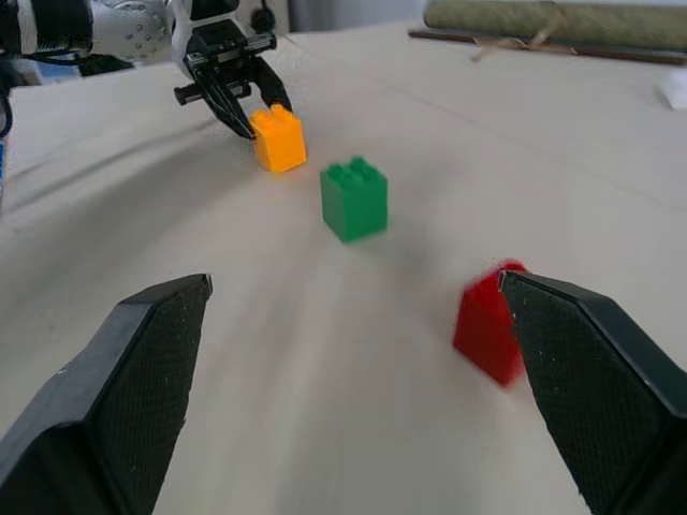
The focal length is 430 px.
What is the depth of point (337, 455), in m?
0.160
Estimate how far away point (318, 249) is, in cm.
26.1
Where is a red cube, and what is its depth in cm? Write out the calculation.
Position in the image: (485, 340)
Edge pixels: (487, 373), (491, 270)
Span in pixels = √((491 - 487)² + (373 - 270)²) = 103 px
True span ≈ 4.5 cm
Distance from the camera = focal length · true span / span in pixels = 430 · 4.5 / 103 = 18.8 cm
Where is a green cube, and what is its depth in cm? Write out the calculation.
Position in the image: (354, 187)
Edge pixels: (354, 158), (354, 239)
Span in pixels = 239 - 158 = 81 px
True span ≈ 4.9 cm
Distance from the camera = focal length · true span / span in pixels = 430 · 4.9 / 81 = 26.0 cm
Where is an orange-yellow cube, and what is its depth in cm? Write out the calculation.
Position in the image: (280, 145)
Edge pixels: (272, 106), (283, 170)
Span in pixels = √((283 - 272)² + (170 - 106)²) = 65 px
True span ≈ 5.0 cm
Distance from the camera = focal length · true span / span in pixels = 430 · 5.0 / 65 = 33.1 cm
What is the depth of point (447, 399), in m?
0.177
